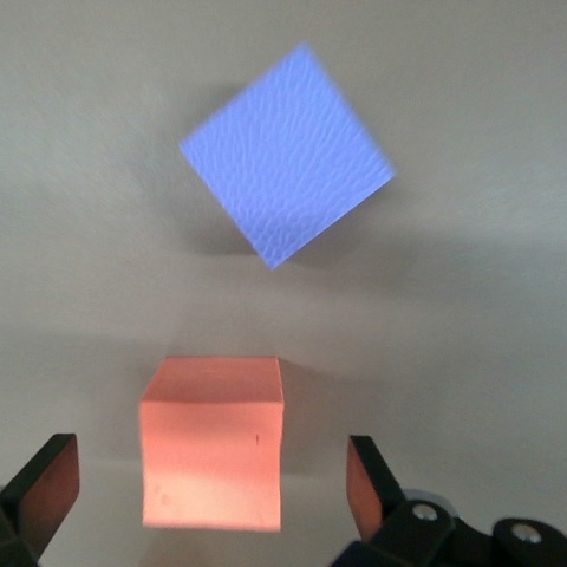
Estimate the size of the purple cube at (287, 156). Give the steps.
True span: about 6.0 cm
Edge pixels: (223, 206), (350, 108)
Span in the image = sqrt((350 - 223)^2 + (206 - 108)^2) = 160 px
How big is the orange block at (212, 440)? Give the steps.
True span: about 8.1 cm
Edge pixels: (212, 357), (212, 528)
Span in the image = 528 - 357 = 171 px
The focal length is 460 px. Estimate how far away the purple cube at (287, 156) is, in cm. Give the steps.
Distance = focal length * true span / span in the image = 460 * 6.0 / 160 = 17.2 cm
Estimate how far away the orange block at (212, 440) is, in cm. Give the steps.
Distance = focal length * true span / span in the image = 460 * 8.1 / 171 = 21.8 cm
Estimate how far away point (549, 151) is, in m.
0.227
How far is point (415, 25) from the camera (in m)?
0.218
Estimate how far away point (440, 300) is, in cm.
24.1
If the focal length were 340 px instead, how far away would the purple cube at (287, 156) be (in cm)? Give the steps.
Distance = focal length * true span / span in the image = 340 * 6.0 / 160 = 12.8 cm
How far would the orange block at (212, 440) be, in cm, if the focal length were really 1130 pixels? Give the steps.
Distance = focal length * true span / span in the image = 1130 * 8.1 / 171 = 53.5 cm
